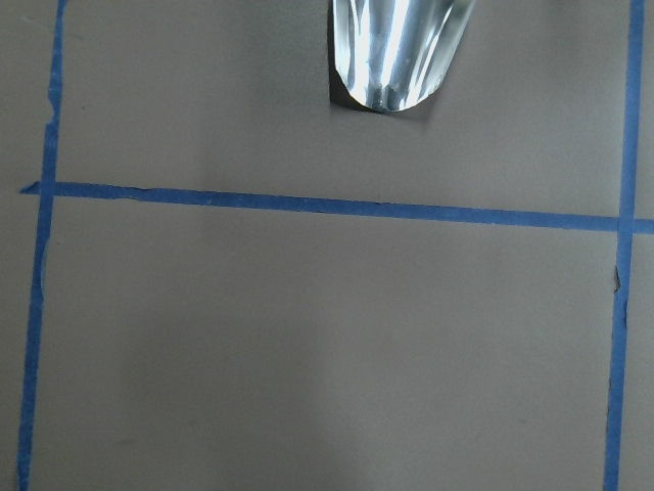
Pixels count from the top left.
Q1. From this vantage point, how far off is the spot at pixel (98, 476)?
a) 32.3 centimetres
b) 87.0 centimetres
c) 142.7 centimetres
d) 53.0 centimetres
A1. a) 32.3 centimetres

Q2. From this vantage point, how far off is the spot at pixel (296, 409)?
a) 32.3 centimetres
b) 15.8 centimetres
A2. a) 32.3 centimetres

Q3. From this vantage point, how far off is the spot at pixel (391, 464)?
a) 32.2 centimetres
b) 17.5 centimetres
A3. a) 32.2 centimetres

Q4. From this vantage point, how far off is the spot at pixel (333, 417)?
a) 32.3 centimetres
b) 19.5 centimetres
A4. a) 32.3 centimetres

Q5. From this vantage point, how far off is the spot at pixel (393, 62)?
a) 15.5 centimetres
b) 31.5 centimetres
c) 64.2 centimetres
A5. b) 31.5 centimetres

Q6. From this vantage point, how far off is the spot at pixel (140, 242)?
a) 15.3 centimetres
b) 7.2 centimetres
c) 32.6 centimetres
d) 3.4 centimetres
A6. c) 32.6 centimetres

